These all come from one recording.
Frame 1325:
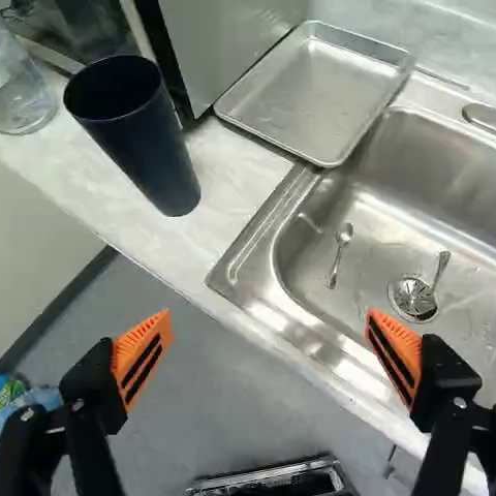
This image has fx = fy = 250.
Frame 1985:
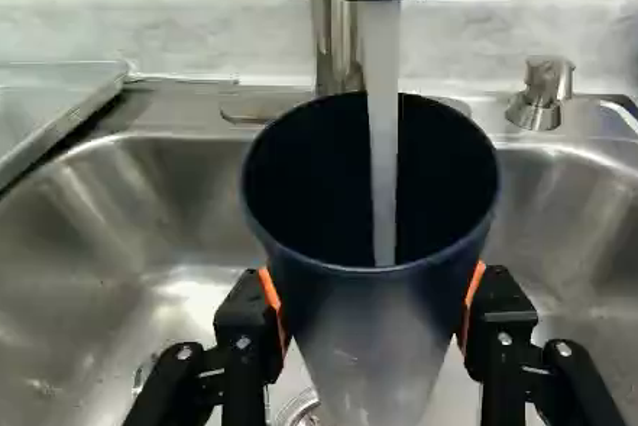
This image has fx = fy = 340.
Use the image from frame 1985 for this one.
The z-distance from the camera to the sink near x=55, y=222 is 0.308 m.
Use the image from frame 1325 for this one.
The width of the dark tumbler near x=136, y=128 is 0.080 m.
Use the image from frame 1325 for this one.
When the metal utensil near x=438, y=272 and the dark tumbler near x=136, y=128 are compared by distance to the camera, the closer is the dark tumbler.
